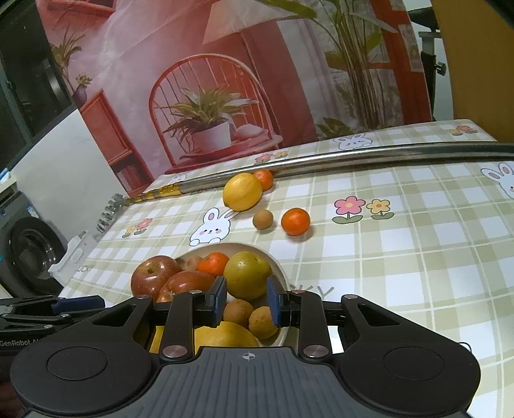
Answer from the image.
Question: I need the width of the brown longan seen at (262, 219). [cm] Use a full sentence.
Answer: The brown longan seen at (262, 219) has a width of 2.9 centimetres.

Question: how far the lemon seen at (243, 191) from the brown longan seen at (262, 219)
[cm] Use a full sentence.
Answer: A string stretched from the lemon seen at (243, 191) to the brown longan seen at (262, 219) would measure 6.2 centimetres.

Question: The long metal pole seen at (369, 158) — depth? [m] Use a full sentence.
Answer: In this image, the depth of the long metal pole seen at (369, 158) is roughly 0.331 metres.

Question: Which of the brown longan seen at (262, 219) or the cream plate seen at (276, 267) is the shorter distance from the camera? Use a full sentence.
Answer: In this photo, of the brown longan seen at (262, 219) and the cream plate seen at (276, 267), the one closer to the camera is the cream plate.

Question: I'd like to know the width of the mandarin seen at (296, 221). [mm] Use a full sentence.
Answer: To fit around the mandarin seen at (296, 221), the fingers should spread 36 millimetres.

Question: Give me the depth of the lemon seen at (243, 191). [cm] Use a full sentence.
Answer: Measured from the camera, the lemon seen at (243, 191) is 35.5 centimetres away.

